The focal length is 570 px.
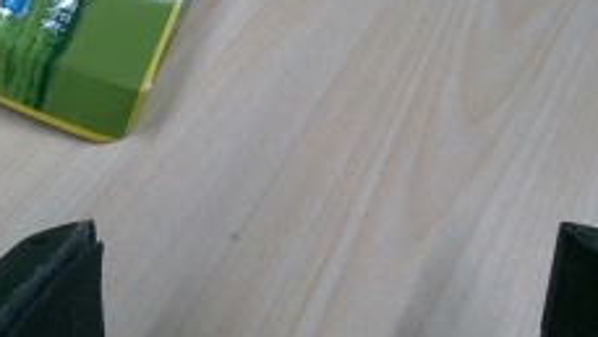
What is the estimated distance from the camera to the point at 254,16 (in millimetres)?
166

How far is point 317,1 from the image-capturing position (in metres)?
0.173

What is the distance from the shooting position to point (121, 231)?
0.124m

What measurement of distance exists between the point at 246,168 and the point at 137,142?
28 mm

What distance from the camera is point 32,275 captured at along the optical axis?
0.227 feet

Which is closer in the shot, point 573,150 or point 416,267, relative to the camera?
point 416,267

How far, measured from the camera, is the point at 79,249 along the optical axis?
3.10 inches

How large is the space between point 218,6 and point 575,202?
0.110 m

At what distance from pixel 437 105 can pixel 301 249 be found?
5.9 centimetres

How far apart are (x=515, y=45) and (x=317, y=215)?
8.6 cm

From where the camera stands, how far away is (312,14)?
0.169 metres

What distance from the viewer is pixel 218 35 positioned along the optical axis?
6.30 inches

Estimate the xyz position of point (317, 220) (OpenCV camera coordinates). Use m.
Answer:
(0.004, 0.012, 0.132)

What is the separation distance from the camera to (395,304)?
0.123m

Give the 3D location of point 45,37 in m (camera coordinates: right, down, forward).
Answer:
(-0.058, -0.030, 0.130)

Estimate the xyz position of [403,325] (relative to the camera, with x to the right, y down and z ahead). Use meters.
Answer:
(0.022, 0.034, 0.121)

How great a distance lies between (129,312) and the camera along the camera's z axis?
11.4 cm

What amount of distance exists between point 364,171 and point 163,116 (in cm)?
5.2

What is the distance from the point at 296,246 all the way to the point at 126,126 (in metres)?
0.050

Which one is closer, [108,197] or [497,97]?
[108,197]

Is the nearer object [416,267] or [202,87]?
[416,267]
